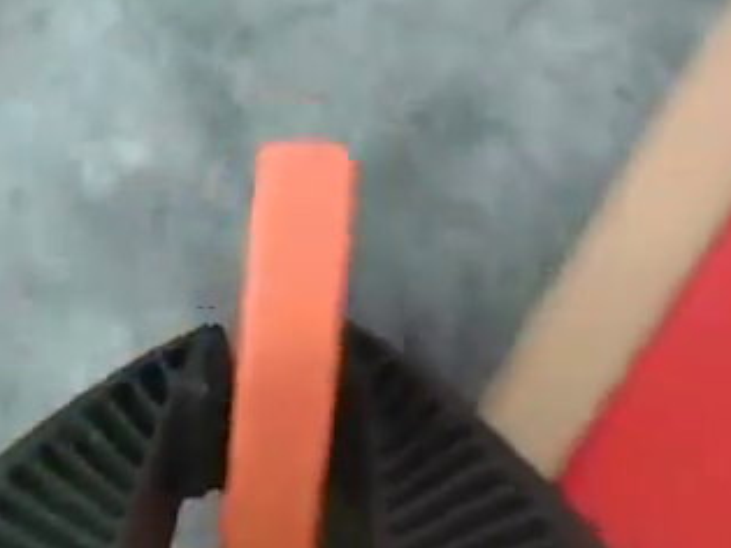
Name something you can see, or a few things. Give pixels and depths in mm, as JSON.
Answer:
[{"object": "square wooden tray", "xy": [664, 177], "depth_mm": 108}]

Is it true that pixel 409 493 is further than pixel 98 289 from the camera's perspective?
No

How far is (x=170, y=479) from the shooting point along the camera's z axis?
0.364 ft

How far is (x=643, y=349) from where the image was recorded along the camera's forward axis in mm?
112

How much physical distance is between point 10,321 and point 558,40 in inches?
2.79

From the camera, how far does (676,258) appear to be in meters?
0.110

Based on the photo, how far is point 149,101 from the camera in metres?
0.117

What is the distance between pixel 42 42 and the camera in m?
0.116

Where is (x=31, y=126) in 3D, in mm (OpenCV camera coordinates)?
(-39, -17, 118)

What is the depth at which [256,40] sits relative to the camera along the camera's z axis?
115mm

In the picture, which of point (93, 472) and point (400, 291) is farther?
point (400, 291)

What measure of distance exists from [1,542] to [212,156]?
0.155 ft

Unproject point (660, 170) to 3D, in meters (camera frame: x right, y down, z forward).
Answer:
(0.029, -0.010, 0.108)

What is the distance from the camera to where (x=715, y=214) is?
10.9 centimetres

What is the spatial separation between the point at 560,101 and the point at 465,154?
0.012 metres

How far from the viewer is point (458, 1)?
11.3cm
